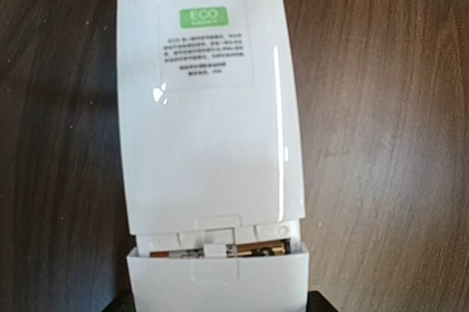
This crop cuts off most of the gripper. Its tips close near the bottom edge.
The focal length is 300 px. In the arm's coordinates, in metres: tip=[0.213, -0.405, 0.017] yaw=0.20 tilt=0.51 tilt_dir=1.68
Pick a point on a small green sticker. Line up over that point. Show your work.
Small green sticker: pixel (212, 16)
Spot straight below the gripper: (220, 307)
Error right in the picture ≈ -0.003 m
Error up in the picture ≈ 0.094 m
Picture right, in the arm's axes = (cos(yaw), sin(yaw)) = (cos(0.20), sin(0.20)) = (0.980, 0.199)
Picture up, in the arm's axes = (-sin(yaw), cos(yaw)) = (-0.199, 0.980)
Move = error right × picture right + error up × picture up = -0.003 × (0.980, 0.199) + 0.094 × (-0.199, 0.980) = (-0.022, 0.092) m
New position = tip + move = (0.213, -0.405) + (-0.022, 0.092) = (0.191, -0.313) m
Distance to move = √((-0.022)² + 0.092²) = 0.095 m
Lined up before moving (within 0.02 m)? 0.095 ≥ 0.02, so no
